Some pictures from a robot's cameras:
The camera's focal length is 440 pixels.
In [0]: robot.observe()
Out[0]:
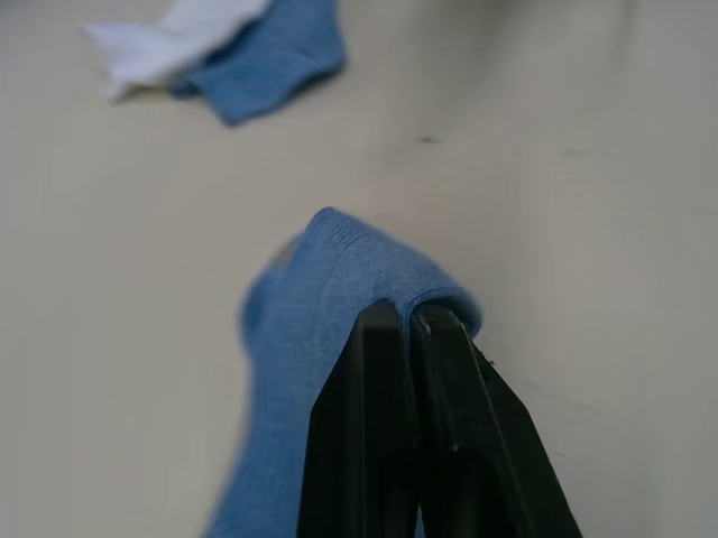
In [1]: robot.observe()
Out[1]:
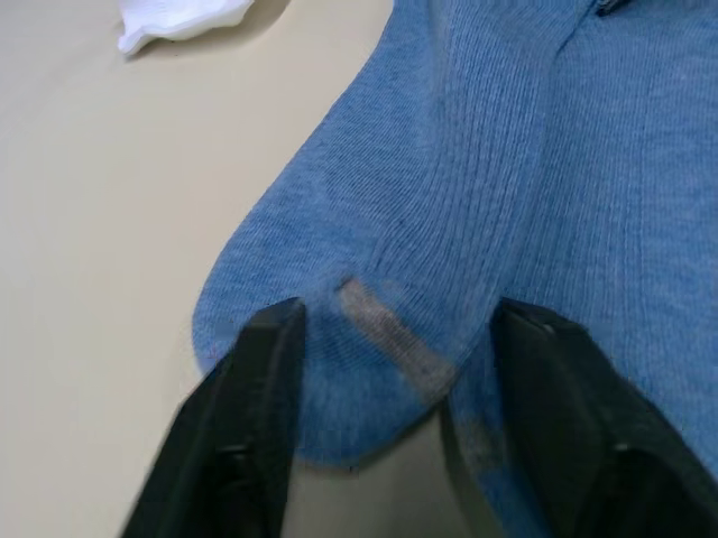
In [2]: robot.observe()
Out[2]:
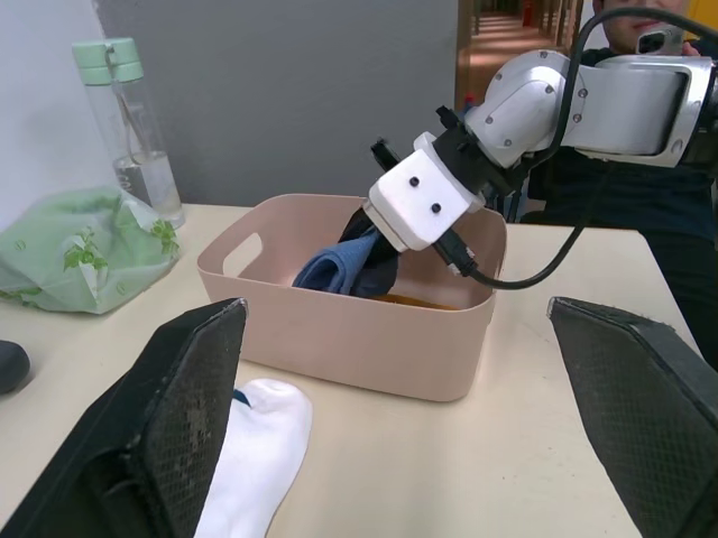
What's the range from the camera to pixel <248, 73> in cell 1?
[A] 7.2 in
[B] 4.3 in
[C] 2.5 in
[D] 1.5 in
[A]
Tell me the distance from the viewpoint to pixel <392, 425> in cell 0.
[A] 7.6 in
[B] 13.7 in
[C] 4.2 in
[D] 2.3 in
[D]
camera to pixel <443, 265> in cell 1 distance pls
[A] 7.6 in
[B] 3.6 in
[B]
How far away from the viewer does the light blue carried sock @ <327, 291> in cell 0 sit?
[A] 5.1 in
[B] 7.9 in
[A]
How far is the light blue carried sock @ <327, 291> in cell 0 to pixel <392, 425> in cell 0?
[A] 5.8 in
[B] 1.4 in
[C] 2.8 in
[C]
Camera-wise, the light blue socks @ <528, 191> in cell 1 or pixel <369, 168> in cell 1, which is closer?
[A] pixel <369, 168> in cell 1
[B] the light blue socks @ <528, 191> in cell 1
[B]
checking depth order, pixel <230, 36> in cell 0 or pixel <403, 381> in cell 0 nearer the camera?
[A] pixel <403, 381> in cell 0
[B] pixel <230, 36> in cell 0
[A]
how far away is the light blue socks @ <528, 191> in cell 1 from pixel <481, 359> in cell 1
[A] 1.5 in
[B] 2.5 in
[A]
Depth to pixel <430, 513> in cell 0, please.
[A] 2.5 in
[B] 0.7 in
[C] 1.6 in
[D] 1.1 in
[A]
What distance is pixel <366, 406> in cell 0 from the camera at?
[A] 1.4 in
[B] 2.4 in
[B]
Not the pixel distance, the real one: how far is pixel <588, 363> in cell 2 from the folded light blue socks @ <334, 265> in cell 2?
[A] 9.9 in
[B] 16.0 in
[A]
